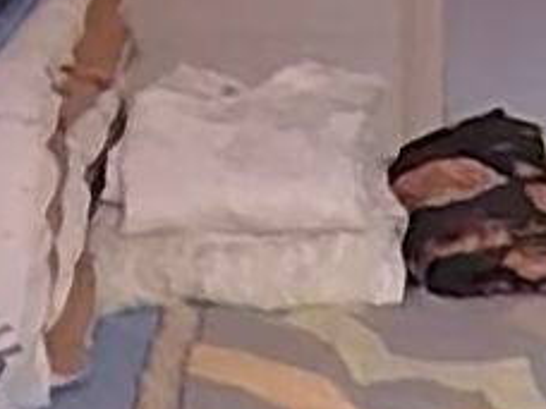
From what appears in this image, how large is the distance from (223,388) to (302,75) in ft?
1.22

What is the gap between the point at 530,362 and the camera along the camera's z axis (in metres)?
1.07

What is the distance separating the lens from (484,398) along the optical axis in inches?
40.27

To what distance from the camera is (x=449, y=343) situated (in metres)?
1.14

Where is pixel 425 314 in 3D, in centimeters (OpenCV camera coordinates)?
(11.5, 8.3, 117.3)

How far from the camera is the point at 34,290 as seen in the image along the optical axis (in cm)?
103.3

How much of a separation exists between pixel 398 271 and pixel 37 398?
0.998 feet

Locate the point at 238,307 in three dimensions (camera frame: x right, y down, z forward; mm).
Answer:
(-27, 79, 1189)

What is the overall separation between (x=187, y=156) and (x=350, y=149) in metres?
0.13

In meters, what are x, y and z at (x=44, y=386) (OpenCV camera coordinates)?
(-0.158, 0.125, 1.063)

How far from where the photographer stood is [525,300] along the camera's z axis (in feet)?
3.86

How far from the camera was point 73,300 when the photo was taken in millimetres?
1132

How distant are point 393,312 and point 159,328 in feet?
0.59

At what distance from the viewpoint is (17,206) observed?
1.03 m

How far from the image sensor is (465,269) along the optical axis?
46.36 inches

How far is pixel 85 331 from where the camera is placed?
1.13 metres

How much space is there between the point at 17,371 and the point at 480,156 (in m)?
0.49

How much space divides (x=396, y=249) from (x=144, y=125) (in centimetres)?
22.6
